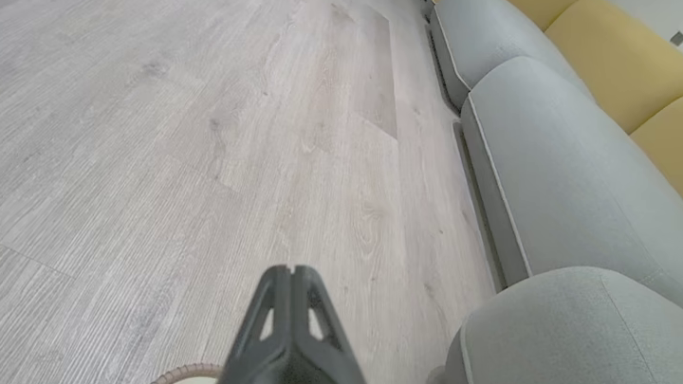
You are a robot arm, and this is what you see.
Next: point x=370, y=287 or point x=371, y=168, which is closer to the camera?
point x=370, y=287
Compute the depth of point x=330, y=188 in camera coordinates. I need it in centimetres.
102
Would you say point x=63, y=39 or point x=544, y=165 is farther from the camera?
point x=544, y=165
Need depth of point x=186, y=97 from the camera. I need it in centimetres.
93
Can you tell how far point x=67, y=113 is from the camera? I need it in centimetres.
71
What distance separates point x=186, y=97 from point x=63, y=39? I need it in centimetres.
24
